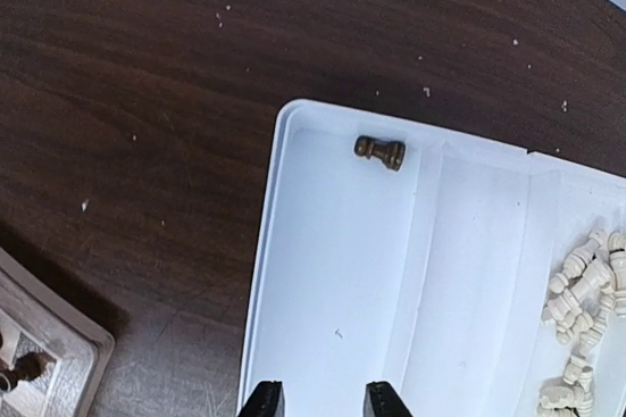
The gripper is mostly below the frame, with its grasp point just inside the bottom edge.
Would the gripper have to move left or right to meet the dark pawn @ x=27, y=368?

left

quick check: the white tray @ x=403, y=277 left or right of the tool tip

right

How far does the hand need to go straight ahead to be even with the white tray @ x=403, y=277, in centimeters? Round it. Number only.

12

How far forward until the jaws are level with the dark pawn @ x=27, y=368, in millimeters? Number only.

50

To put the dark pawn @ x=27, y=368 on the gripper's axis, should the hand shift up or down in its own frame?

down

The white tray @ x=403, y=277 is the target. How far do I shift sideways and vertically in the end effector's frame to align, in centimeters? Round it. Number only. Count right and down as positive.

(5, 5)

